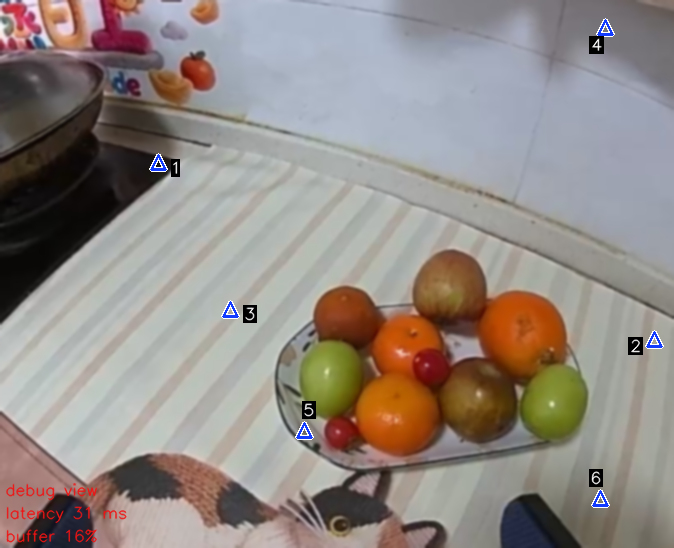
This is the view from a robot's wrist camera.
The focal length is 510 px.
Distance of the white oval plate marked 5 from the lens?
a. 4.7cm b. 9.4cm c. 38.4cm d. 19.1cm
c.
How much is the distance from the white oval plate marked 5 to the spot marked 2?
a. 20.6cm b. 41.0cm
b.
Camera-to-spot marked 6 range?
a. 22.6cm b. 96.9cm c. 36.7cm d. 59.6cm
c.
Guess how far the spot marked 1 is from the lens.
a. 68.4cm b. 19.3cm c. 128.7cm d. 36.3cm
a.
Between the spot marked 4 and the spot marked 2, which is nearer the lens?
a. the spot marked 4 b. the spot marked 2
a.
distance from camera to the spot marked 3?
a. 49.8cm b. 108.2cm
a.
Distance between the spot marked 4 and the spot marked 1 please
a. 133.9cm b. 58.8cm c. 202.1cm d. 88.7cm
b.
